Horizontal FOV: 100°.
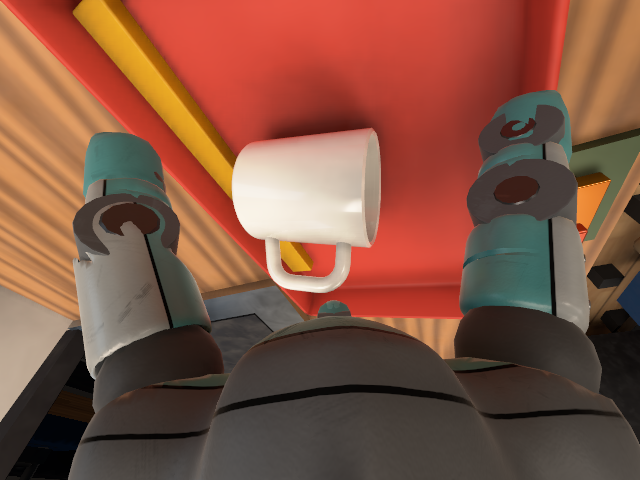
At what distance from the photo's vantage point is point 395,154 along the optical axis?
0.704 ft

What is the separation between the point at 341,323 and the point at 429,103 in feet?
0.629

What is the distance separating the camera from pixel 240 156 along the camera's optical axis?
19.0cm

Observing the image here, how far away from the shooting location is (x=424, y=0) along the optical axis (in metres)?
0.143

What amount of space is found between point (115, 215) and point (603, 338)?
109.98 inches

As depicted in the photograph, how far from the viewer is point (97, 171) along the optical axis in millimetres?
79

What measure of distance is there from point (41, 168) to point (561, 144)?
47.4cm

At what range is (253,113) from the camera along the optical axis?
216mm

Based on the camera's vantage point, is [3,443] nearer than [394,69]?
No

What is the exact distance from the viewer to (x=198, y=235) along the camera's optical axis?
0.396 meters

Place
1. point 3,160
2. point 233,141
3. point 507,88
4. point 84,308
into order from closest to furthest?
point 84,308, point 507,88, point 233,141, point 3,160

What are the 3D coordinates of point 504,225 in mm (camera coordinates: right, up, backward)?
(44, 3, -64)

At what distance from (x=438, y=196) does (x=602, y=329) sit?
307.2 centimetres

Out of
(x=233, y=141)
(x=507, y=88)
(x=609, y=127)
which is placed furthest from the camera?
(x=609, y=127)

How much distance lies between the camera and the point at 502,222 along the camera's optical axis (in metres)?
0.065

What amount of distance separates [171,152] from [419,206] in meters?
0.224

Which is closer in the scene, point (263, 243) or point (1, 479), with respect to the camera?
point (263, 243)

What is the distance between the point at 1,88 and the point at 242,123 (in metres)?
0.250

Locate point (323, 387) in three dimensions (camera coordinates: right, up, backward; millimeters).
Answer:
(0, -15, -28)

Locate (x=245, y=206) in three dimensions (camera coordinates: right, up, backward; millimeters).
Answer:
(-52, 23, -187)

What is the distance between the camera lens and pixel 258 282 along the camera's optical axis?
0.472 m

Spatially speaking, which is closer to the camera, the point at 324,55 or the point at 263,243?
the point at 324,55

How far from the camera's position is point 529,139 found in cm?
7.6
